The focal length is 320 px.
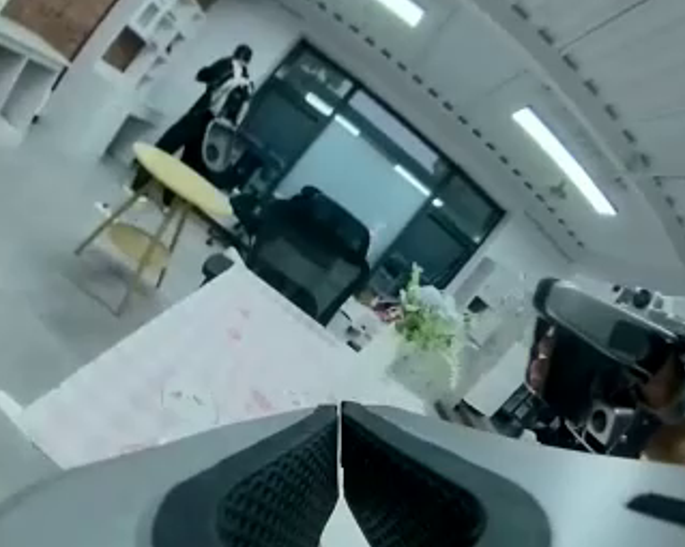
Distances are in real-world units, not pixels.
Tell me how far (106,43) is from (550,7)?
345.3 cm

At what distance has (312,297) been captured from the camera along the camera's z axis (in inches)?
53.48

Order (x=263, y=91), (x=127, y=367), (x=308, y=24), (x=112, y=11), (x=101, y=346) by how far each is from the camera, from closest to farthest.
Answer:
(x=127, y=367), (x=101, y=346), (x=112, y=11), (x=308, y=24), (x=263, y=91)

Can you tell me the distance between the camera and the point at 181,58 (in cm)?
315.4

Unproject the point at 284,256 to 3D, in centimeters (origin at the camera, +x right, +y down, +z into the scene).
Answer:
(-23.3, -6.8, 129.5)

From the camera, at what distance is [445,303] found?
66.3 cm

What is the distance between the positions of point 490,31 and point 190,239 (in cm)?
318.9

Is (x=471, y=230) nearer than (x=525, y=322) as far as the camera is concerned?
No

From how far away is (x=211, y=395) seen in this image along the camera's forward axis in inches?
16.22

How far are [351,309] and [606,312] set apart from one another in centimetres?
385.7

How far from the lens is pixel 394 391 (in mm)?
937

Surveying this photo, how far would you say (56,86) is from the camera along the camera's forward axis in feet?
6.74

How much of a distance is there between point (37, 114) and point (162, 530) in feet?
12.15

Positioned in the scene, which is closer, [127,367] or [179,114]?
[127,367]

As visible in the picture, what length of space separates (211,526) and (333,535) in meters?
0.37

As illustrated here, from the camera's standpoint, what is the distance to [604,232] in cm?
332.2

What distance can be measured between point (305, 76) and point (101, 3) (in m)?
2.46

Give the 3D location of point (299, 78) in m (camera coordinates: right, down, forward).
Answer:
(-0.534, -2.486, 3.687)

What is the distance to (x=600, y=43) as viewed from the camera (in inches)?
56.45

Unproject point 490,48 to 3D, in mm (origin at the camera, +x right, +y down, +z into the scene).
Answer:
(1247, -1839, 2204)

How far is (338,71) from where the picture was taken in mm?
3723

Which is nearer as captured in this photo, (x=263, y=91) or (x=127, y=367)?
(x=127, y=367)

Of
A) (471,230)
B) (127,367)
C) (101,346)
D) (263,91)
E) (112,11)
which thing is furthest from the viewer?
(471,230)
